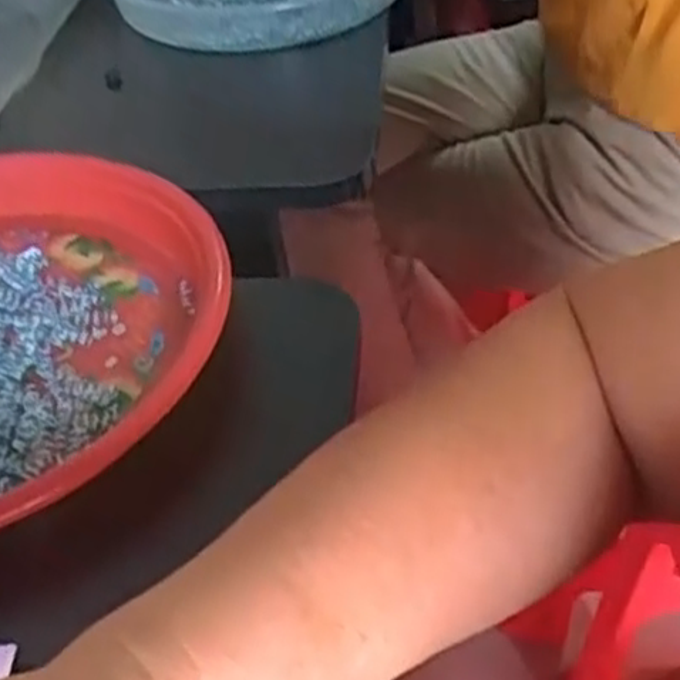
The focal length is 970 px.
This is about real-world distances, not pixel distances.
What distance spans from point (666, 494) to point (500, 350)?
0.077 m

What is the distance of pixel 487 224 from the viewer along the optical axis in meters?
0.799

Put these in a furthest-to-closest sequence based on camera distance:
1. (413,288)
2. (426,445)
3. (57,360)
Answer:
(413,288) → (57,360) → (426,445)

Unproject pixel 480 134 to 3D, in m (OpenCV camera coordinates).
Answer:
(0.126, -0.184, 0.866)

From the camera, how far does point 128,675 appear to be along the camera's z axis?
22.1 centimetres

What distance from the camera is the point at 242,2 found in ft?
2.063

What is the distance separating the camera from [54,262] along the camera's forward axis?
464 millimetres

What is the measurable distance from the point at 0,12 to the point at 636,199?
0.486 meters

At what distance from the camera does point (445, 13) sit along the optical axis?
3.796ft

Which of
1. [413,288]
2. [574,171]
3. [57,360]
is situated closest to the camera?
[57,360]

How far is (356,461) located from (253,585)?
60 millimetres

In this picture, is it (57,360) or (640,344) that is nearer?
(640,344)

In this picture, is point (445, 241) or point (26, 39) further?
point (445, 241)

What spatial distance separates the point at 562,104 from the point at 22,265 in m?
0.544

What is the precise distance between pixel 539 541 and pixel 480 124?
0.611 m

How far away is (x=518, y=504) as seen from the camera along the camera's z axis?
302mm

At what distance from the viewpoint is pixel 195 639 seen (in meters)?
0.232

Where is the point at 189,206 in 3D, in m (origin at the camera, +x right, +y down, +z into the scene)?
(-0.069, -0.062, 0.449)

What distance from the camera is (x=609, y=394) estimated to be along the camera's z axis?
0.321 metres

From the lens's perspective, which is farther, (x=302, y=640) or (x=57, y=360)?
(x=57, y=360)

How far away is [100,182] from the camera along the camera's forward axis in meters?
0.490

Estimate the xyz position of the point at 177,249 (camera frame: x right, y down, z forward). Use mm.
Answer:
(-78, -43, 463)
